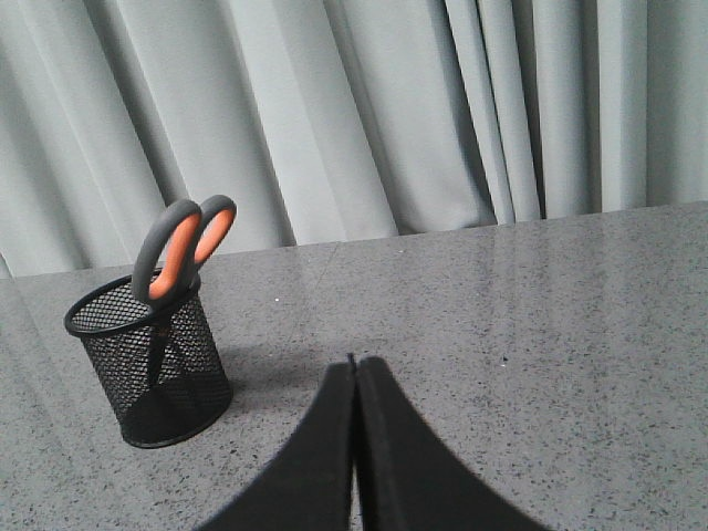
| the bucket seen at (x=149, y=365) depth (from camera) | 34.5 centimetres |
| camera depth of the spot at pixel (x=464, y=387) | 36.3 centimetres |
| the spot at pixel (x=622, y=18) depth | 50.5 centimetres |
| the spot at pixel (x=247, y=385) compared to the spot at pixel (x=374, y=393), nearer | the spot at pixel (x=374, y=393) |
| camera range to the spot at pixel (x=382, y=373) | 10.4 centimetres |
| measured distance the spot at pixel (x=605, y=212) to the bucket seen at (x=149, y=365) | 46.3 centimetres |
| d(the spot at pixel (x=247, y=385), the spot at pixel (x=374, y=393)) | 34.0 centimetres |
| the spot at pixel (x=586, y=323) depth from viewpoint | 40.1 centimetres |
